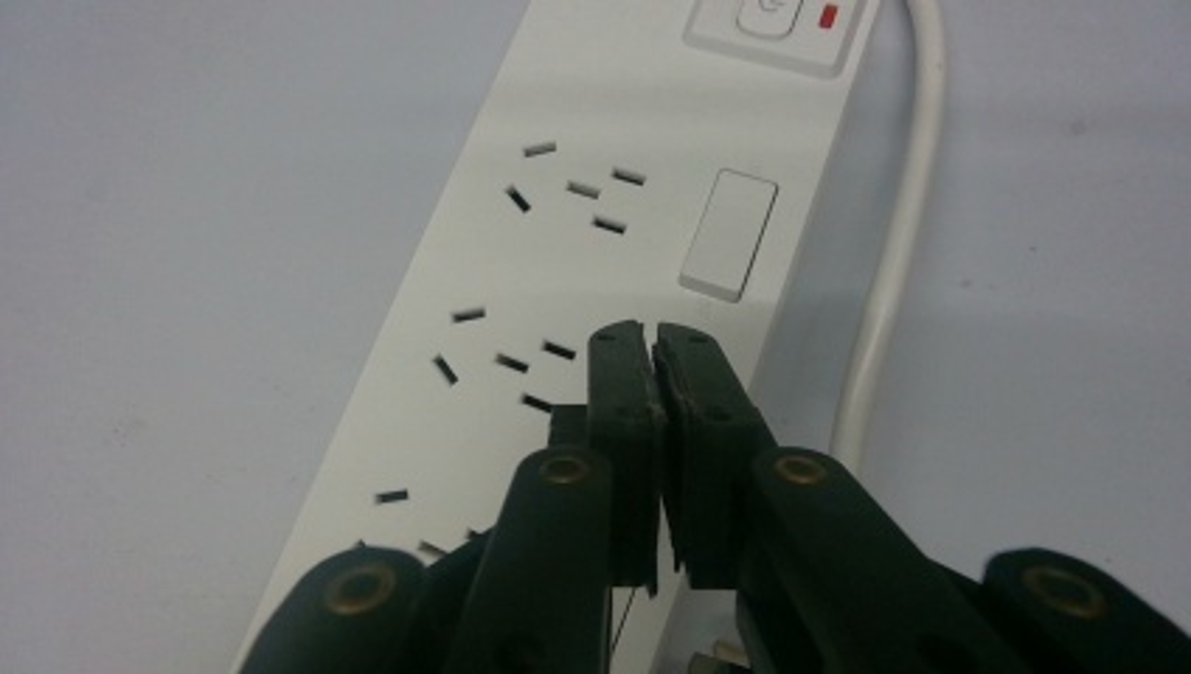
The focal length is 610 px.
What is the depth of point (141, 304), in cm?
18.6
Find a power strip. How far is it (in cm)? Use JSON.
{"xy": [591, 282], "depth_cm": 13.9}
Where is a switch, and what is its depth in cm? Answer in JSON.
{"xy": [771, 32], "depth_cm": 14.3}
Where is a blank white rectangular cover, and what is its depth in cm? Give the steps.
Position in the image: (728, 231)
Endpoints: (708, 292), (748, 175)
Apparent size = sqrt((748 - 708)^2 + (292 - 175)^2) = 124 px
True size: about 2.9 cm
Distance from the camera = focal length * true size / apparent size = 610 * 2.9 / 124 = 14.3 cm
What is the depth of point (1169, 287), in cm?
14.3
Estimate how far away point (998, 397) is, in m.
0.14
